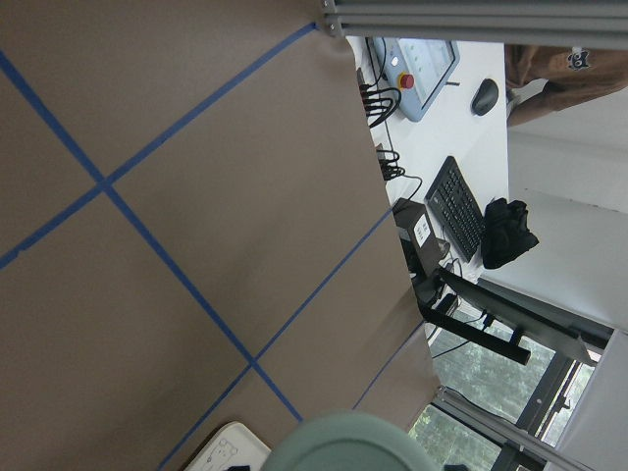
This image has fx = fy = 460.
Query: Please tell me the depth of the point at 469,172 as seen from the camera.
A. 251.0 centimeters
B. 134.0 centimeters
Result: B
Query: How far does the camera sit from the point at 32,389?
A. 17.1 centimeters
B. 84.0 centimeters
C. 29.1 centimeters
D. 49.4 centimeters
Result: D
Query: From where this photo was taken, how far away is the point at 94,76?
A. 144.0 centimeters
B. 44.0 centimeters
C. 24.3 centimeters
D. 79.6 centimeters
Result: B
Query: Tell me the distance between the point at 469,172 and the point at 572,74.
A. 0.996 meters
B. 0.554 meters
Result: B
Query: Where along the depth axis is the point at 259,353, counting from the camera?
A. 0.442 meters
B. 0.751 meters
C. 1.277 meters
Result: B
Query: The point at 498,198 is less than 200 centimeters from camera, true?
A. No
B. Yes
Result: B
